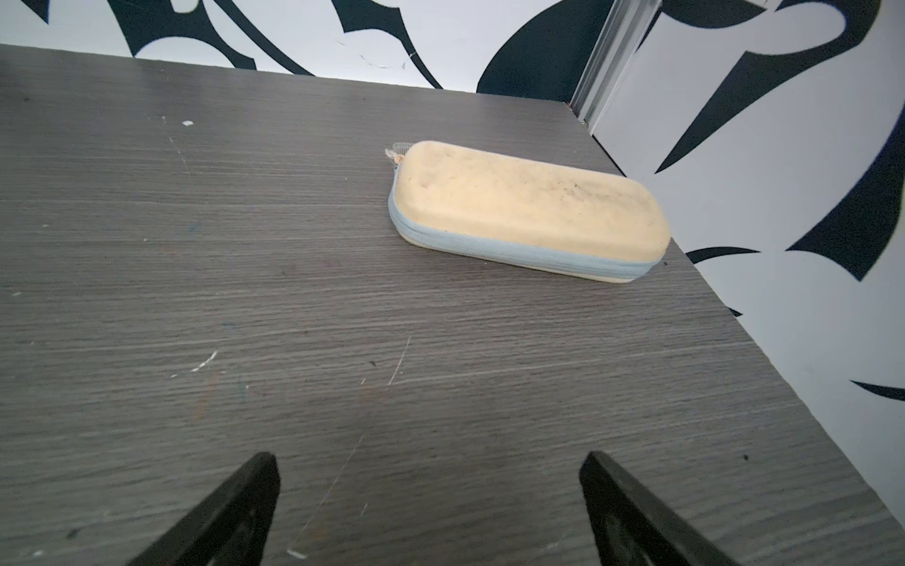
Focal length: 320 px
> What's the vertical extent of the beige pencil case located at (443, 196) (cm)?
4.8 cm.
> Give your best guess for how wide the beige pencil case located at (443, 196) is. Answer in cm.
6.8 cm.
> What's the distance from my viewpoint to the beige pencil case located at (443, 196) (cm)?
18.7 cm.
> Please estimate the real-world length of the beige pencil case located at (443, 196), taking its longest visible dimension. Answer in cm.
17.6 cm.
